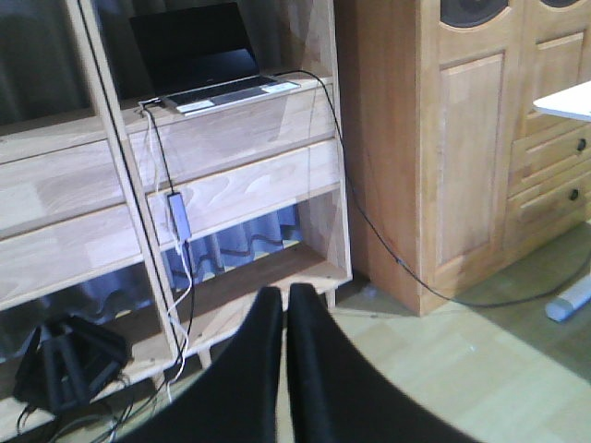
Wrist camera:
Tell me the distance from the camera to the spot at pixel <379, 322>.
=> ~148.6 cm
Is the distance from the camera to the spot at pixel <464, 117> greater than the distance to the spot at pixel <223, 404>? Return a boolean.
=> true
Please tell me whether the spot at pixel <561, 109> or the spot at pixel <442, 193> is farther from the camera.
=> the spot at pixel <442, 193>
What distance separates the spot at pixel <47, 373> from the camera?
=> ~114.6 cm
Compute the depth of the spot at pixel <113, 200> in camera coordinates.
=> ~105.3 cm
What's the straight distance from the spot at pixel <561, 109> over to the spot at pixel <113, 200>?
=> ~110.5 cm
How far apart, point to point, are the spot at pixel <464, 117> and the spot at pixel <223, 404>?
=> ~134.2 cm
